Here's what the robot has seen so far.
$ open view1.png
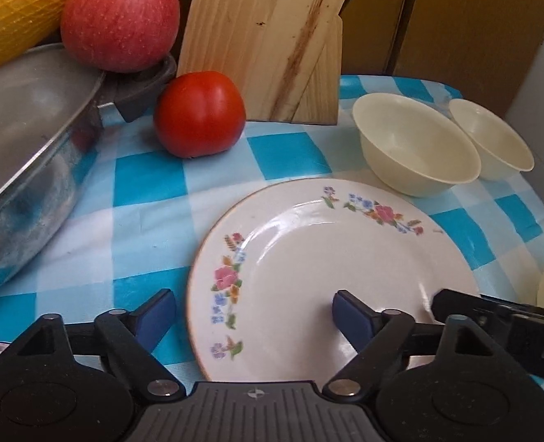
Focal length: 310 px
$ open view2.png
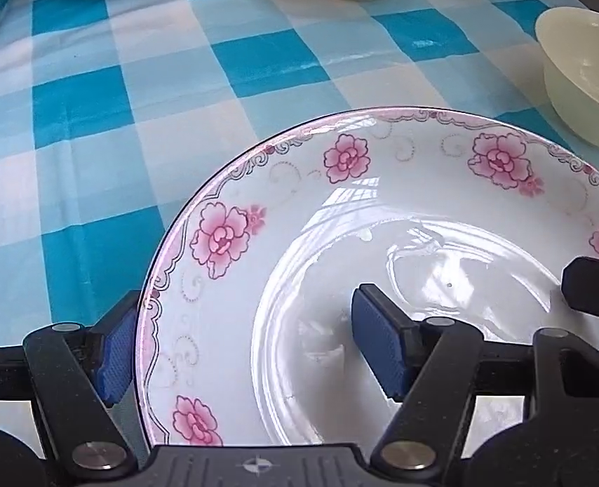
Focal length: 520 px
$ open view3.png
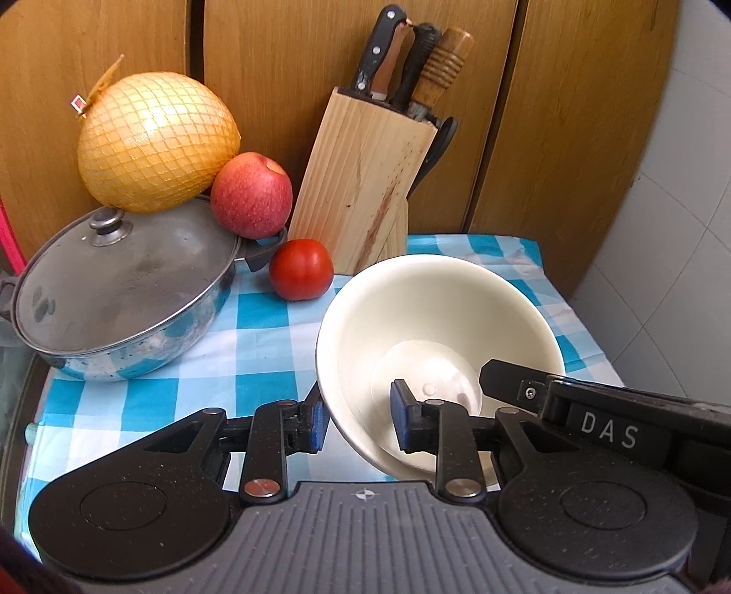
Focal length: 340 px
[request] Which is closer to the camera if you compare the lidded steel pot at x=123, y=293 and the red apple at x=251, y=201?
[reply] the lidded steel pot
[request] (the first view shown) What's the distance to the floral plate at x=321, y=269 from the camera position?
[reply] roughly 6.8 in
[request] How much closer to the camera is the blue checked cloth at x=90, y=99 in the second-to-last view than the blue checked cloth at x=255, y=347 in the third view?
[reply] 2.2 in
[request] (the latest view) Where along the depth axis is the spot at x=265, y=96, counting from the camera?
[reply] roughly 12.5 in
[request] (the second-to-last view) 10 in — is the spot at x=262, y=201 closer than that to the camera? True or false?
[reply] true
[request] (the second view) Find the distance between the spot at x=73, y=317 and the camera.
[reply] roughly 7.7 in
